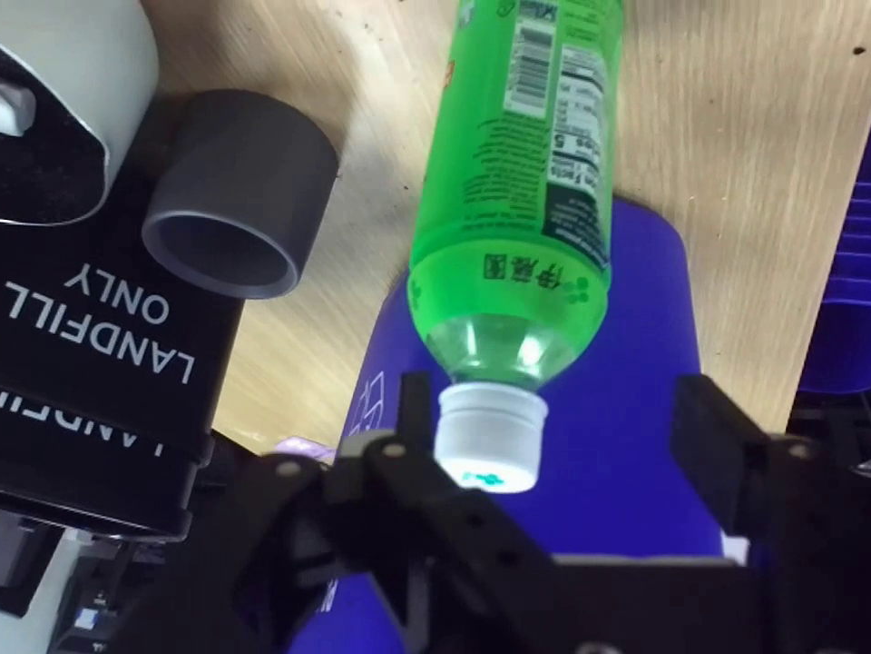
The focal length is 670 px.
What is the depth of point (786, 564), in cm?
8.6
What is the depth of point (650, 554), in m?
0.27
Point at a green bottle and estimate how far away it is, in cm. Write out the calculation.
Pixel: (512, 242)
Endpoints: (414, 239), (608, 248)
Size in the image = √((608 − 414)² + (248 − 239)²) = 194 px
Actual size ≈ 6.1 cm
Depth = focal length × actual size ÷ size in the image = 670 × 6.1 ÷ 194 = 21.1 cm
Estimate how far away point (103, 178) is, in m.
0.33
